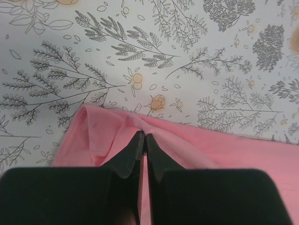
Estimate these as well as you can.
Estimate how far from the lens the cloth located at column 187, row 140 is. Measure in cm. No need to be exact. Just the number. 24
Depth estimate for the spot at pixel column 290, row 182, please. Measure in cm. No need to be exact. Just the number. 36
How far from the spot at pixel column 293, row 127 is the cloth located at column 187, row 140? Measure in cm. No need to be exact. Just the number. 22
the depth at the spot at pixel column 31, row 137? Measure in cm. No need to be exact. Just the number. 18
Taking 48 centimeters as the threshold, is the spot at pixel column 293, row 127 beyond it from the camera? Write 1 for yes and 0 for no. 0
